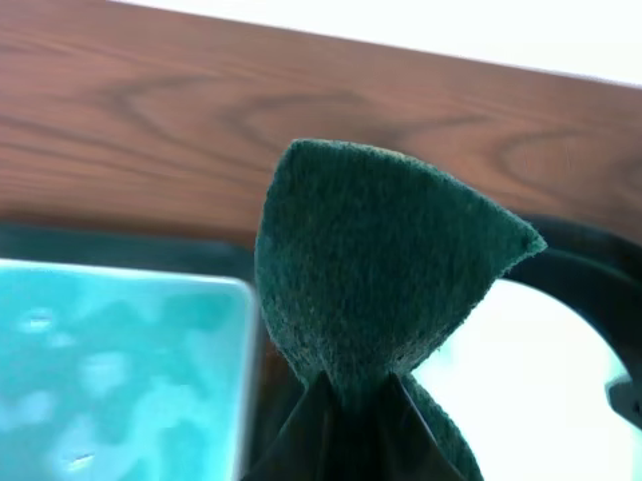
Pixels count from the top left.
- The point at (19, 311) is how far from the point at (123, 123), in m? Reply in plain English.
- Around 0.139 m.
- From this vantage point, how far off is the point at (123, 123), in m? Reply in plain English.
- Roughly 0.314 m.
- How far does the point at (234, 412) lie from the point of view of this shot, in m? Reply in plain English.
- 0.239 m or so.
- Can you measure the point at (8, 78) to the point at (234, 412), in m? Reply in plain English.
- Estimated: 0.282 m.
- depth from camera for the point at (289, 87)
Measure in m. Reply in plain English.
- I'd estimate 0.340 m.
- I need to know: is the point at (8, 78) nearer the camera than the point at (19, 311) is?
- no
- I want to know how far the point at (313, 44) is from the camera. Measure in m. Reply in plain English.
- 0.360 m or so.
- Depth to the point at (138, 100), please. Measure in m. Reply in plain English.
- Depth: 0.323 m.
